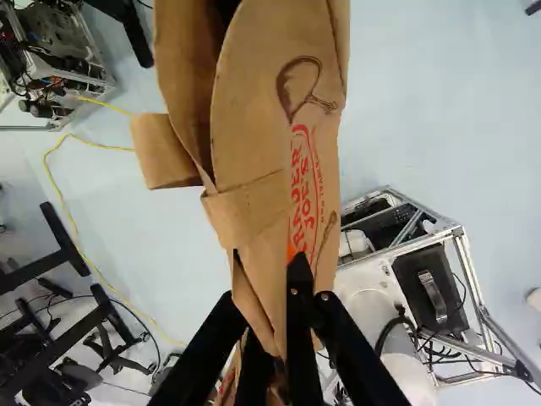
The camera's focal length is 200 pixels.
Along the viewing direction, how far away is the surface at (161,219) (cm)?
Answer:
124.4cm.
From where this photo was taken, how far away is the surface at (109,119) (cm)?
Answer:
108.1cm.
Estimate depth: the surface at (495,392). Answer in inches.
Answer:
48.6in.
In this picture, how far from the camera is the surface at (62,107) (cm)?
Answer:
101.2cm.
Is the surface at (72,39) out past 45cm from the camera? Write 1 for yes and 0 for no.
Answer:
1
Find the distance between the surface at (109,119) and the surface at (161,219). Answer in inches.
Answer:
23.9in.
